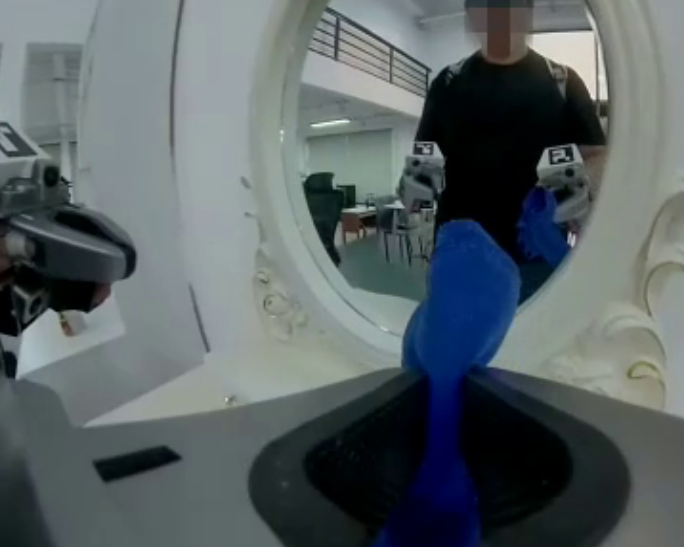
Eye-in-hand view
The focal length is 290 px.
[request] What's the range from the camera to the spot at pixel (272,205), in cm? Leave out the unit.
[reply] 47.1
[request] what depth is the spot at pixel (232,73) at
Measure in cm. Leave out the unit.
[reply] 55.2
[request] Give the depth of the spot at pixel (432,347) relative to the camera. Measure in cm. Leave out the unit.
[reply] 10.2
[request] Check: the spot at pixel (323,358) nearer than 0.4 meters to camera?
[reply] no
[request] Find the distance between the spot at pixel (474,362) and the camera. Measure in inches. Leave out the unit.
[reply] 3.8
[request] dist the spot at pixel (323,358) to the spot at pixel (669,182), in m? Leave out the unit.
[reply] 0.540
